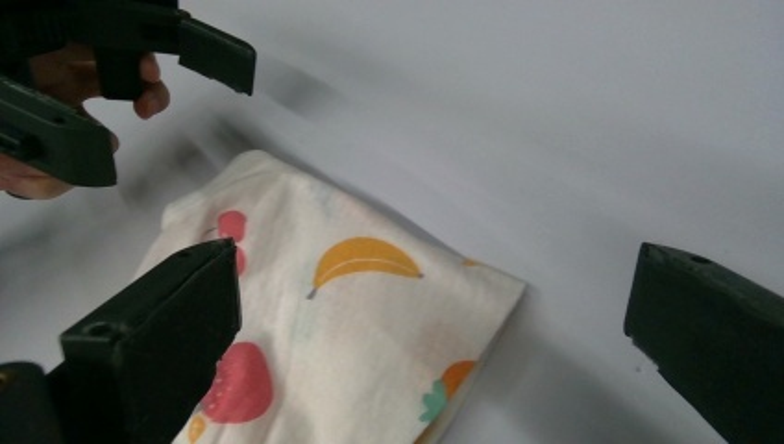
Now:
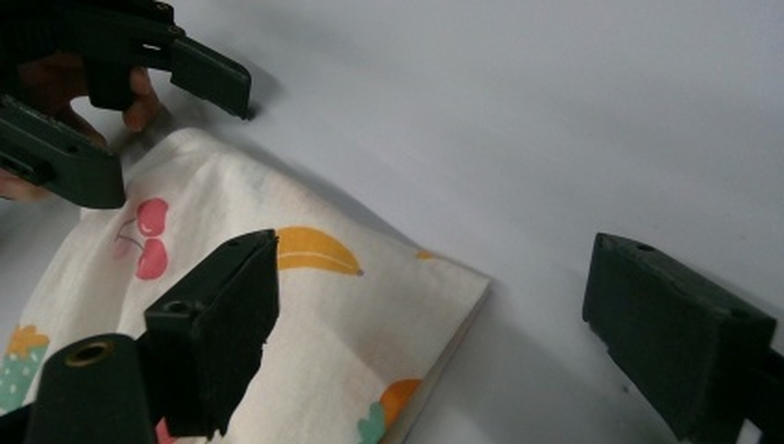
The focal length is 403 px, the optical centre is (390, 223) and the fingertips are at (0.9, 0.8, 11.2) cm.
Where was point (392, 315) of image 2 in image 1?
[449, 310]
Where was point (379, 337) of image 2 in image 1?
[440, 327]
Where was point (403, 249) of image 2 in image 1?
[451, 258]
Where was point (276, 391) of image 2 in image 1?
[349, 372]
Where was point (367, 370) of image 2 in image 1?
[429, 355]
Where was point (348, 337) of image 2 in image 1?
[412, 328]
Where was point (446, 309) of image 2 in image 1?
[493, 307]
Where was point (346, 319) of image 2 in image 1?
[410, 313]
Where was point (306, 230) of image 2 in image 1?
[371, 240]
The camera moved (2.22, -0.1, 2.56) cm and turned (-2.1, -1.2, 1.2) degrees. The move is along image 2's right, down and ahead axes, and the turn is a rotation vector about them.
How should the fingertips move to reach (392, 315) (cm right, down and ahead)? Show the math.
Match in image 1: (449, 310)
Lens distortion: small
Corrected for the turn = (449, 310) rotated by (2.1, 1.2, -1.2) degrees = (459, 294)
Shift in x = 459 - 392 = 67 px
Pixels from centre = 459 - 390 = 69 px
Depth = (focal length * move right - pixels from centre * move ahead) / shift = (403 * 2.22 - 69 * 2.56) / 67 = (894.66 - 176.64) / 67 = 718.02 / 67 = 10.7 cm
Right of the camera = (x - centre x) * depth / focal length = (392 - 390) * 10.7 / 403 = 0.1 cm
Down from the camera = (y - centre y) * depth / focal length = (315 - 223) * 10.7 / 403 = 2.4 cm
From the fingertips = (right, down, depth) - fingertips = (0.1, 2.4, 10.7) - (0.9, 0.8, 11.2) = (-0.8, 1.6, -0.5) cm
Between the fingers? maybe
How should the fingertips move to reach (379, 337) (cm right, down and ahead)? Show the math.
Match in image 1: (440, 327)
Lens distortion: small
Corrected for the turn = (440, 327) rotated by (2.1, 1.2, -1.2) degrees = (450, 311)
Shift in x = 450 - 379 = 71 px
Pixels from centre = 450 - 390 = 60 px
Depth = (focal length * move right - pixels from centre * move ahead) / shift = (403 * 2.22 - 60 * 2.56) / 71 = (894.66 - 153.6) / 71 = 741.06 / 71 = 10.4 cm
Right of the camera = (x - centre x) * depth / focal length = (379 - 390) * 10.4 / 403 = -0.3 cm
Down from the camera = (y - centre y) * depth / focal length = (337 - 223) * 10.4 / 403 = 2.9 cm
From the fingertips = (right, down, depth) - fingertips = (-0.3, 2.9, 10.4) - (0.9, 0.8, 11.2) = (-1.2, 2.1, -0.8) cm
Between the fingers? no
